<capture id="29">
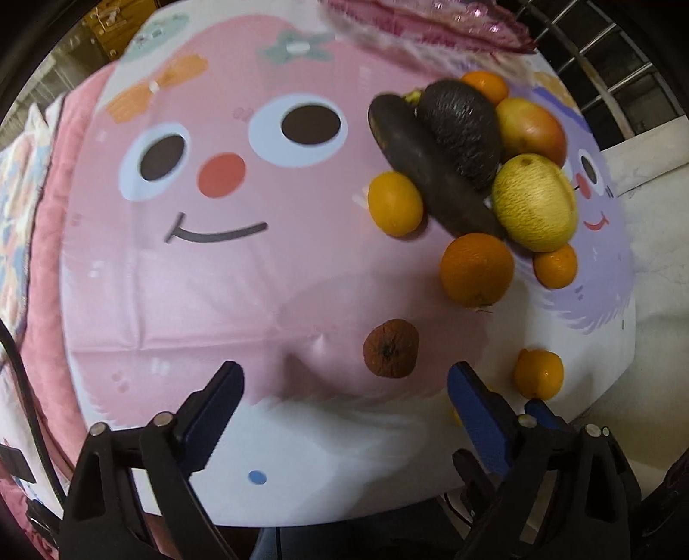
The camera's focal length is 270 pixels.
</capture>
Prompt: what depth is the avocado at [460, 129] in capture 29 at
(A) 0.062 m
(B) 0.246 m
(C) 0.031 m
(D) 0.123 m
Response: D

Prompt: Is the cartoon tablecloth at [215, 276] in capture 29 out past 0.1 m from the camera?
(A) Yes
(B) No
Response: A

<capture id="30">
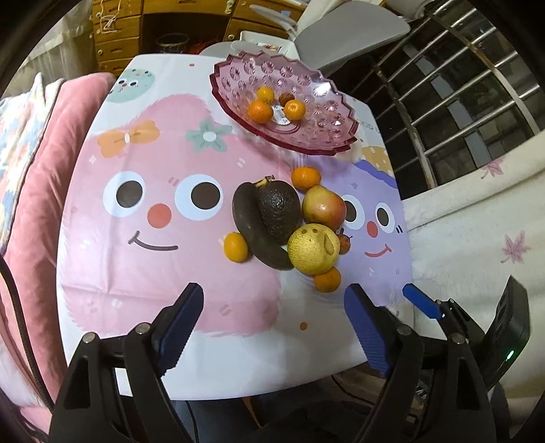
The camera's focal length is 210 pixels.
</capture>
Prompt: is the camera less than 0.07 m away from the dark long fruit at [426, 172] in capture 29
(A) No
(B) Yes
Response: A

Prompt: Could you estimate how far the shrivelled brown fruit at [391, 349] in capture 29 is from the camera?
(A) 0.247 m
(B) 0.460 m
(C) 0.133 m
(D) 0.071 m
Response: C

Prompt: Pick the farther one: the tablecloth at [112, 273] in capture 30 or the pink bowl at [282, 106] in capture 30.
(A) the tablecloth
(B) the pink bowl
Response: B

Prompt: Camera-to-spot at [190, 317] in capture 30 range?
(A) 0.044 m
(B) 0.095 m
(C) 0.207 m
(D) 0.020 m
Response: B

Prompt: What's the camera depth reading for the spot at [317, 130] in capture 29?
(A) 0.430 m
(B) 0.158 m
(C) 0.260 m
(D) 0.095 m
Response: B

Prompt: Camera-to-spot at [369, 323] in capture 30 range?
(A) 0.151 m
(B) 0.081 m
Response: B

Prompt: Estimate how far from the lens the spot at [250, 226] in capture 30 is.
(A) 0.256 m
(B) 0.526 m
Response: A

